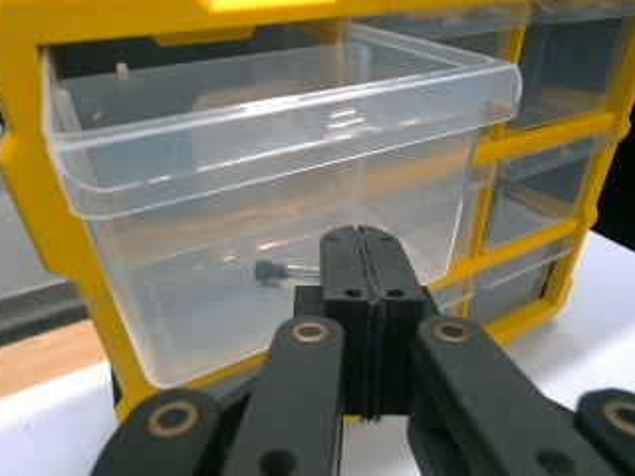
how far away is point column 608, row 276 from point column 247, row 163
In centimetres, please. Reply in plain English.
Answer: approx 54.5 cm
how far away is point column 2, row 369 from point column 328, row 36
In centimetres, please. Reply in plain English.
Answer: approx 45.4 cm
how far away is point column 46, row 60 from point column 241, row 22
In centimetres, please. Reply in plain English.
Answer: approx 6.9 cm
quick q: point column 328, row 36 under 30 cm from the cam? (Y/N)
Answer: Y.
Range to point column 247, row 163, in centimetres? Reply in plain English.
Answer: 9.0 cm from the camera.
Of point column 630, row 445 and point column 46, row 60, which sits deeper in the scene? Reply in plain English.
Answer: Point column 46, row 60, I'd say.
